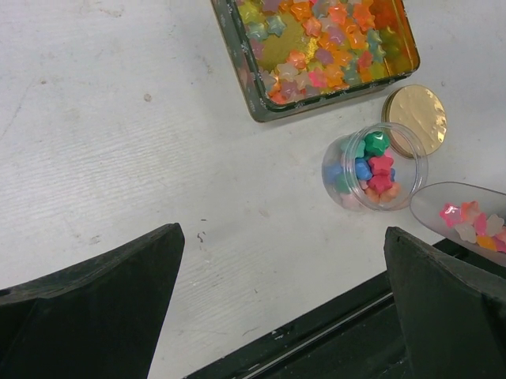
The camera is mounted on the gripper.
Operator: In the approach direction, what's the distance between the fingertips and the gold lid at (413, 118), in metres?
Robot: roughly 0.230 metres
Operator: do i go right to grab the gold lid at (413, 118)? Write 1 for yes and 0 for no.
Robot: 1
